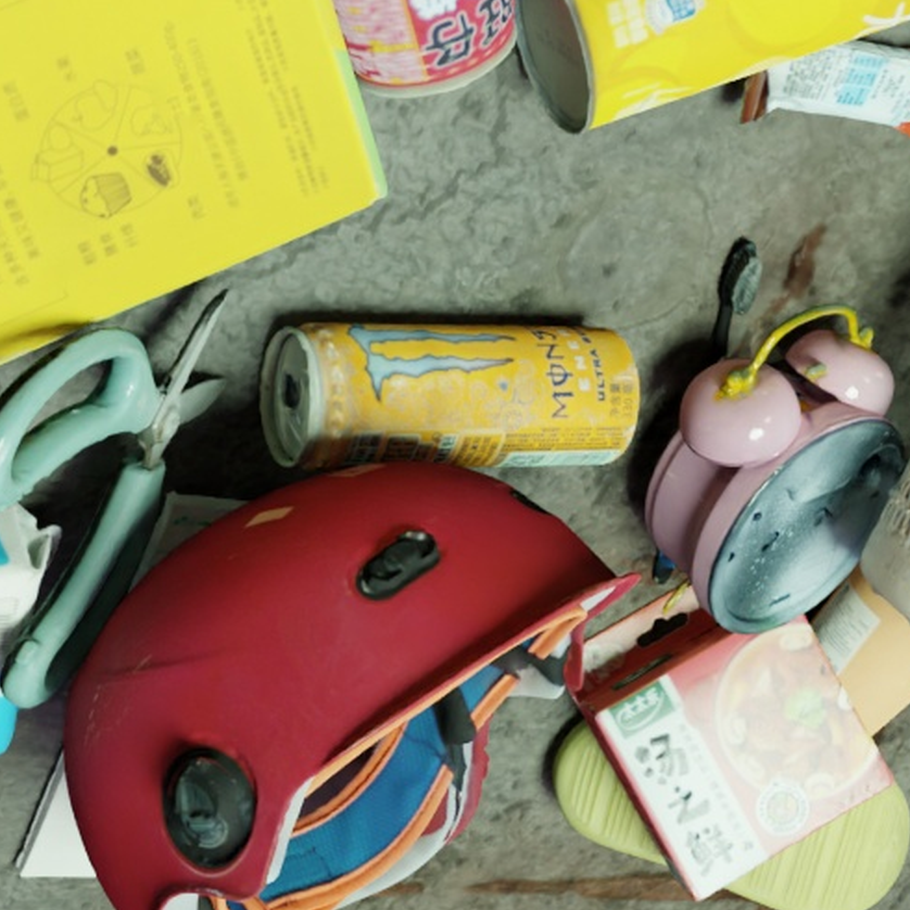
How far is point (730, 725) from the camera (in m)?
0.80
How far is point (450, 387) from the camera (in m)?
0.65
